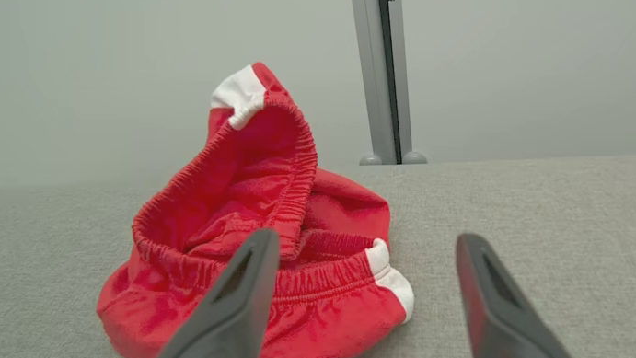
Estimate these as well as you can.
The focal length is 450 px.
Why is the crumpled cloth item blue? It isn't blue; it's red with white parts.
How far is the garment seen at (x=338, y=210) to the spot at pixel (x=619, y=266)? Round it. 17 cm
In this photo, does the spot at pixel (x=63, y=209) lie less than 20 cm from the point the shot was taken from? no
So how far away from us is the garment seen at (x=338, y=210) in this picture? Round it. 28 cm
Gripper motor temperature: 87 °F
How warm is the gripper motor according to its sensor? 87 °F
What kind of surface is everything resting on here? It's a plain, speckled grey surface that looks like fabric or felt.
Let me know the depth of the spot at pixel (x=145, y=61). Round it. 75 cm
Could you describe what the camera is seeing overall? A crumpled red fabric item with white patches and gathered, elastic-looking edges sits on a grey surface. Two dark gripper fingers reach in from the bottom of the view, and a pale grey panel with a metallic upright stands behind.
